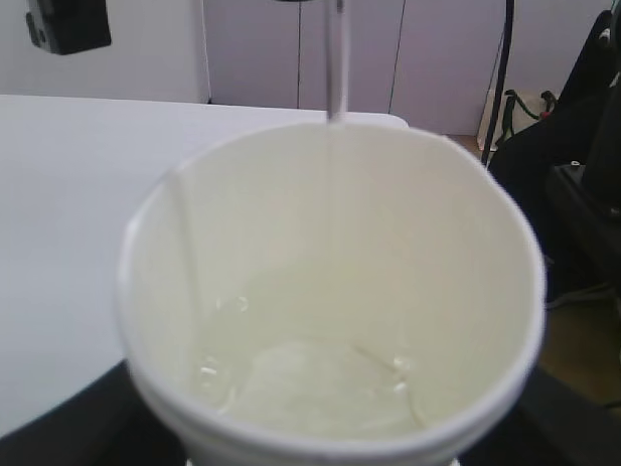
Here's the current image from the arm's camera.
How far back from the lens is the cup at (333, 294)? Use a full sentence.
Looking through the camera, the cup at (333, 294) is about 13.8 cm away.
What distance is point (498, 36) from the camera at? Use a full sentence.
From the lens, point (498, 36) is about 152.1 cm away.
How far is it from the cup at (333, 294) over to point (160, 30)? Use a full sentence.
The distance of the cup at (333, 294) from point (160, 30) is about 123.5 cm.
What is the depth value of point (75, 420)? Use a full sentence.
The camera's distance to point (75, 420) comes out to 7.6 cm.
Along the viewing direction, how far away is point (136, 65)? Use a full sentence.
In camera coordinates, point (136, 65) has a depth of 107.9 cm.
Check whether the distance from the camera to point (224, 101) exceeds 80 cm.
yes
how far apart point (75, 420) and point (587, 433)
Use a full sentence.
Between point (75, 420) and point (587, 433), the distance is 7.4 cm.
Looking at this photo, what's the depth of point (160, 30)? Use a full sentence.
The camera is separated from point (160, 30) by 120.0 cm.
